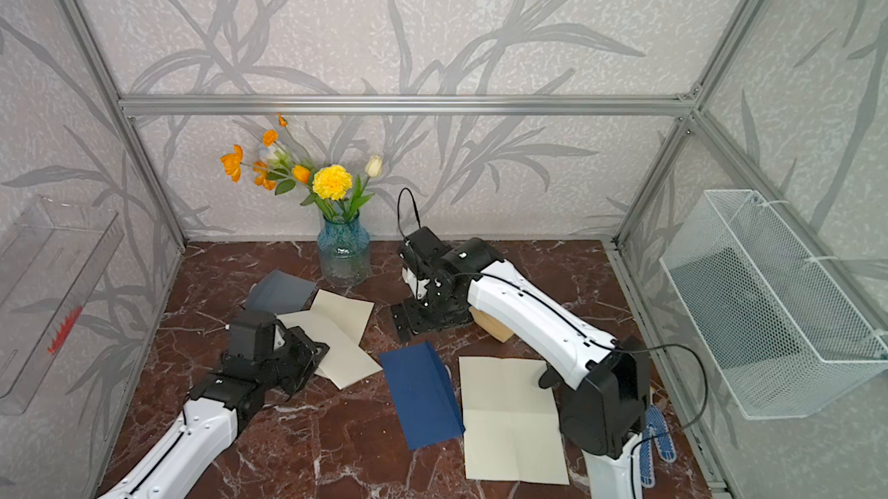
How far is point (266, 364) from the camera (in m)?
0.700
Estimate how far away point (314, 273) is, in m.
1.161
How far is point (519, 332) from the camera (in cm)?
58.3
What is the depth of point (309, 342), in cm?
75.5
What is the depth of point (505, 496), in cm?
82.8
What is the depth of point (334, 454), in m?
0.873
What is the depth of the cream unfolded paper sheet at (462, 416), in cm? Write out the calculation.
True span ~ 24.9 cm
Edge pixels: (460, 356), (465, 477)
Span in pixels = sqrt((465 - 460)**2 + (477 - 356)**2) = 121 px
Focal length ~ 460 px
Depth = focal length * true span / span in pixels = 460 * 24.9 / 121 = 94.7 cm
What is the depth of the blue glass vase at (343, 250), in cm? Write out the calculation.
True span ~ 12.0 cm
Edge pixels: (317, 250), (369, 250)
Span in pixels = 369 - 317 = 52 px
Depth = focal length * true span / span in pixels = 460 * 12.0 / 52 = 106.2 cm
